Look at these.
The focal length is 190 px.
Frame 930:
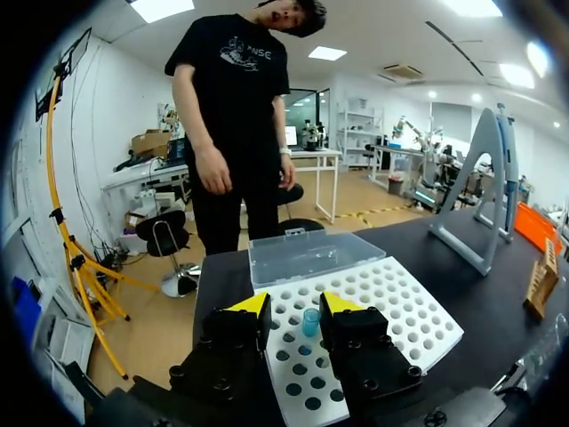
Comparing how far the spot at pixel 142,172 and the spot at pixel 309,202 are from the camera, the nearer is the spot at pixel 142,172.
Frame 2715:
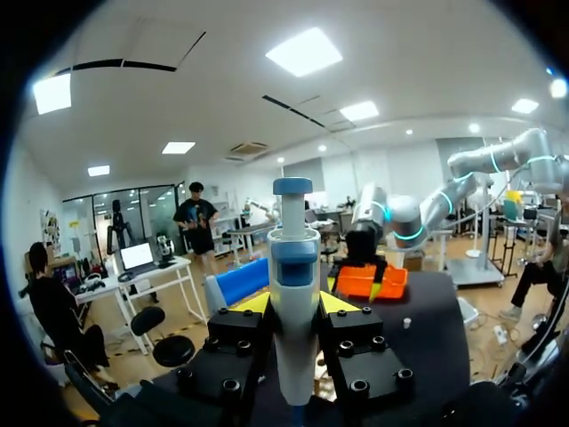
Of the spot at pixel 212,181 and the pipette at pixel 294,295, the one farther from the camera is the spot at pixel 212,181.
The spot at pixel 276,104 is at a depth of 93.3 in.
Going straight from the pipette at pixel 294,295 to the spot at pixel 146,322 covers 54.8 in.
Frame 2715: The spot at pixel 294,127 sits 133.7 in from the camera.
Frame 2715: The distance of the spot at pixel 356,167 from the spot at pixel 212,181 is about 161.2 in.
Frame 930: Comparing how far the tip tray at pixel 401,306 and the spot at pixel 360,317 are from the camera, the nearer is the spot at pixel 360,317.
